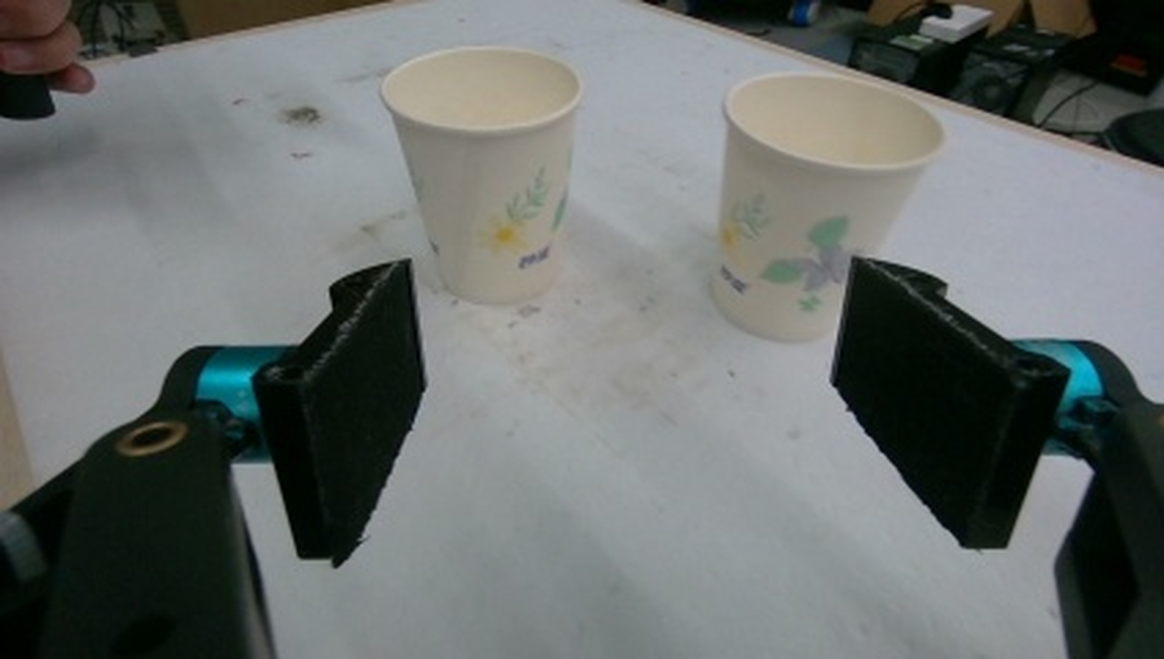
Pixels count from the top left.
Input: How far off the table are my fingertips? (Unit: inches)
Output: 3.1in
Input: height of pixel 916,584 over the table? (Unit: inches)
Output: 0.0in
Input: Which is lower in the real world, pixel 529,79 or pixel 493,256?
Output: pixel 493,256
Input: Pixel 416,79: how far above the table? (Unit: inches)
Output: 3.0in
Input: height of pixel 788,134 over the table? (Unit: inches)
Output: 2.4in
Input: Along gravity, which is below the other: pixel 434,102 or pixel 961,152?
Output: pixel 961,152
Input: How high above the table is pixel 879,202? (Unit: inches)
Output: 2.6in
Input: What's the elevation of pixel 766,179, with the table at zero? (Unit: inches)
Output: 2.7in
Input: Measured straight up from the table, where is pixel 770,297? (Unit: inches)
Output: 0.9in
